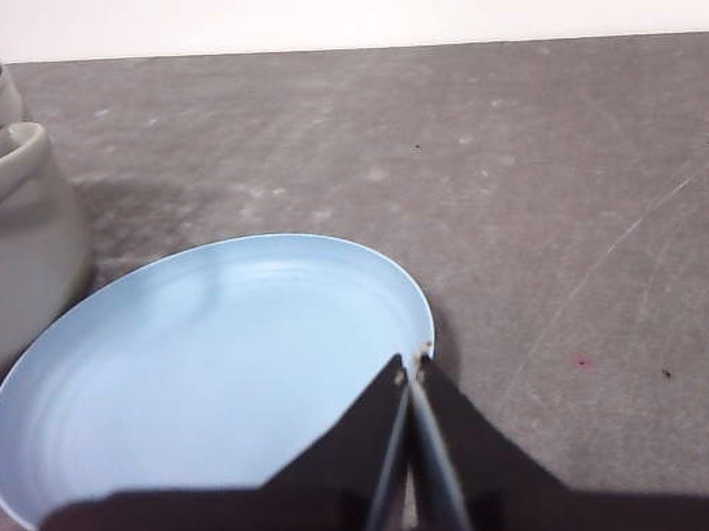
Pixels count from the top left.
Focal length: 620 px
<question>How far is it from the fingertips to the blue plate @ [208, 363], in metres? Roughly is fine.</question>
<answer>0.21 m.</answer>
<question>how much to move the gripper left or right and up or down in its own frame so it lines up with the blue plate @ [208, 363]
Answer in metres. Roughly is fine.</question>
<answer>Left by 0.10 m, down by 0.09 m.</answer>
